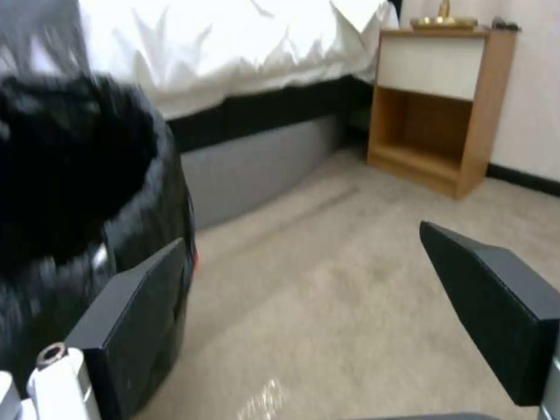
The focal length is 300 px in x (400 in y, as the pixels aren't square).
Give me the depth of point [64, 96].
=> 348 millimeters
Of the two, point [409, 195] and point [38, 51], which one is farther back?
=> point [409, 195]
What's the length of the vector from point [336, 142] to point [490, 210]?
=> 694 millimeters
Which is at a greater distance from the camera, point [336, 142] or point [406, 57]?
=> point [336, 142]
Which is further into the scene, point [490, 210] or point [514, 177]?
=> point [514, 177]
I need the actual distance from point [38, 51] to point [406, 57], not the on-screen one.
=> 1100 millimeters
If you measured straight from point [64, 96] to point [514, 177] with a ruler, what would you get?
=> 1486 millimeters
